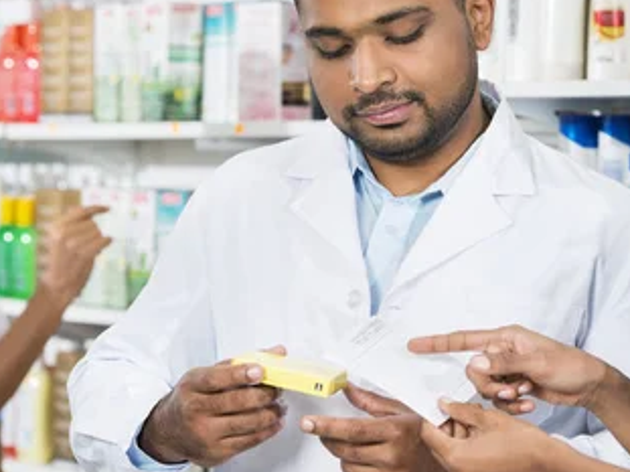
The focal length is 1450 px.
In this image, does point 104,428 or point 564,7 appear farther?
point 564,7

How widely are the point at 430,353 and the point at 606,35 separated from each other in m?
1.29

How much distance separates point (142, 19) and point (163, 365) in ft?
5.73

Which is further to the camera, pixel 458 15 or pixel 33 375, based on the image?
pixel 33 375

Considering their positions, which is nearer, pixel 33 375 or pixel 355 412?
pixel 355 412

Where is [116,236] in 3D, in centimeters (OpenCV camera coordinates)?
(-48, 0, 353)

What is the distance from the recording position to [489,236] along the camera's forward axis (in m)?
1.74

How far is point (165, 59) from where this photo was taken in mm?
3422

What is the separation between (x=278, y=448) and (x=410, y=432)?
0.98 feet

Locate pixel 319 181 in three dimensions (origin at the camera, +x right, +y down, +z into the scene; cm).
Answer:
(1, -7, 186)

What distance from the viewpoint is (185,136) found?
3.34m

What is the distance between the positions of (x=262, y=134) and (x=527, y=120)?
60 centimetres

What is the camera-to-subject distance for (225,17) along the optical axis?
3.33 metres

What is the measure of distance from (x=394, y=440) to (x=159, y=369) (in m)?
0.44

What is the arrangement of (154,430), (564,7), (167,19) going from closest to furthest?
(154,430) → (564,7) → (167,19)

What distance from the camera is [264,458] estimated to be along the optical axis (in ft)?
5.90

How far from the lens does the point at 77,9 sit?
3710 millimetres

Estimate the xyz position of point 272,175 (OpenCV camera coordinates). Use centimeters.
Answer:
(-6, -8, 190)

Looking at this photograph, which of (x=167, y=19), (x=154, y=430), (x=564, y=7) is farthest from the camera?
(x=167, y=19)

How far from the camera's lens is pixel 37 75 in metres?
3.74

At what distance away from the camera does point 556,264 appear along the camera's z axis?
1.72 metres

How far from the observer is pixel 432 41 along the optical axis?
1.71m

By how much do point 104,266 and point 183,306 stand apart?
1.69 metres
